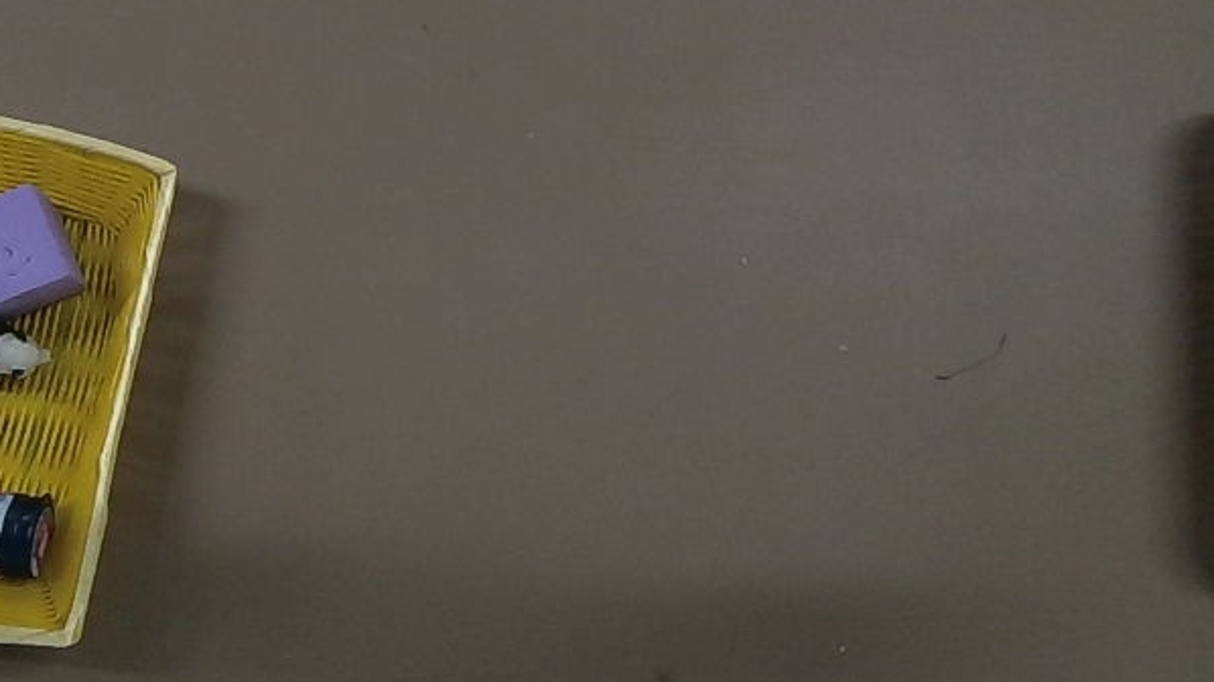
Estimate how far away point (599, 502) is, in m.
0.862
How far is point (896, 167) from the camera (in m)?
0.895
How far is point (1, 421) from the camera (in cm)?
85.7
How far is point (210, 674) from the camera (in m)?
0.849
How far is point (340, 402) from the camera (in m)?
0.868
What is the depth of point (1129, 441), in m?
0.869
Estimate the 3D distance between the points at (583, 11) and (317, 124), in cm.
18.9
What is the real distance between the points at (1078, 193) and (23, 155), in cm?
66.6
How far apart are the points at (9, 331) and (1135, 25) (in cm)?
74.0
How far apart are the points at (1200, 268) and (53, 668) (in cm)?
76.2
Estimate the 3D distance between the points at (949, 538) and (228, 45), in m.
0.550
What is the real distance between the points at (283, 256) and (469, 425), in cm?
15.9
